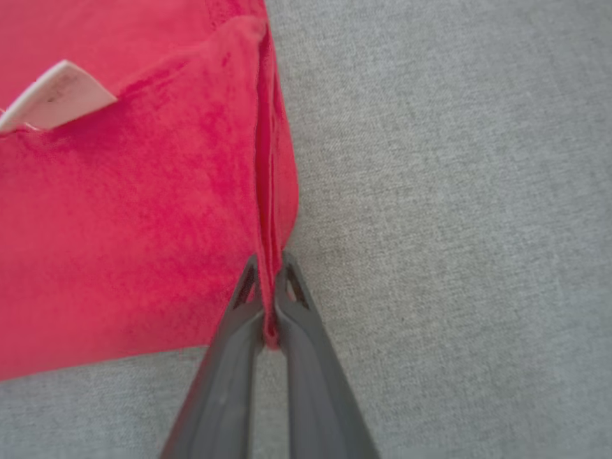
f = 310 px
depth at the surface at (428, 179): 11.7 cm.
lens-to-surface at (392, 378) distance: 10.4 cm.
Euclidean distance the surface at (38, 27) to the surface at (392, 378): 20.7 cm.
